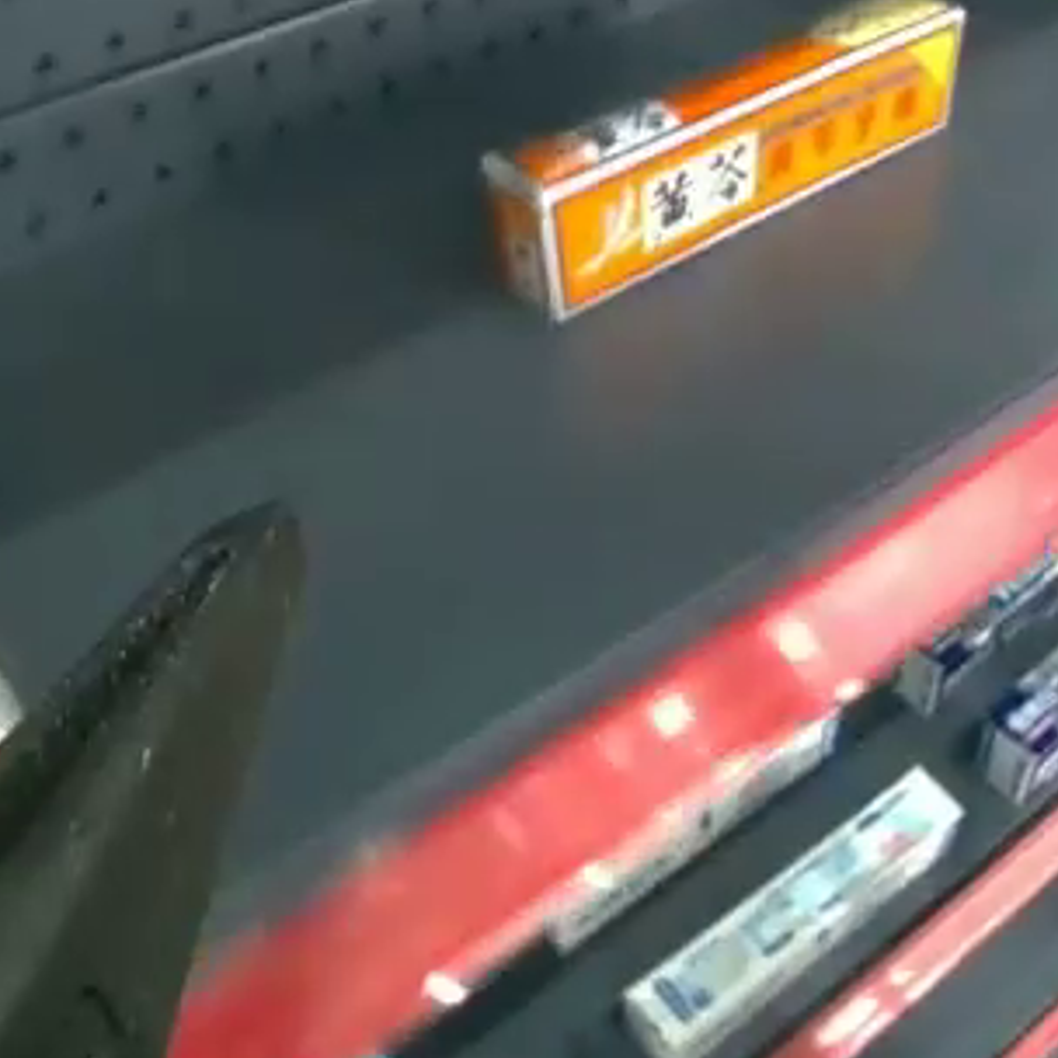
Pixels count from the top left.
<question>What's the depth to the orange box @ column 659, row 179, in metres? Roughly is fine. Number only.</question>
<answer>0.35</answer>
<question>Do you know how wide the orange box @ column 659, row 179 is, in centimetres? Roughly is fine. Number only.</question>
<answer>5</answer>
